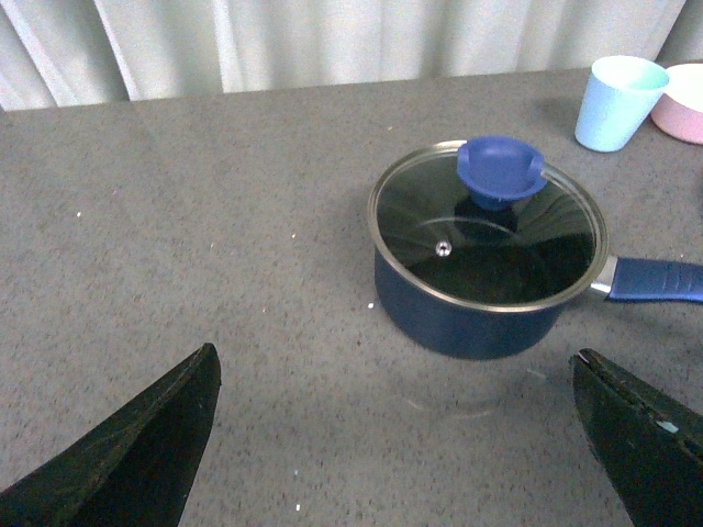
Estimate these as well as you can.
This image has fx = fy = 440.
Q: Report fingertip-to-pot at pixel (494,306) range.
A: About 179 mm
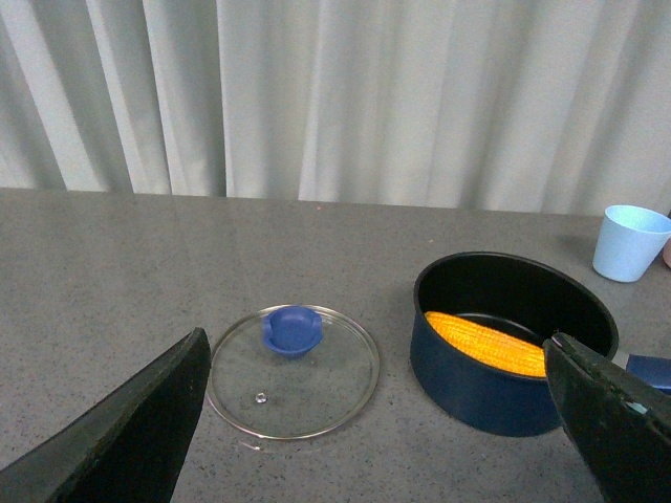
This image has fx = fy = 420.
Q: Report fingertip-to-lid at pixel (274,395) range.
A: About 302 mm
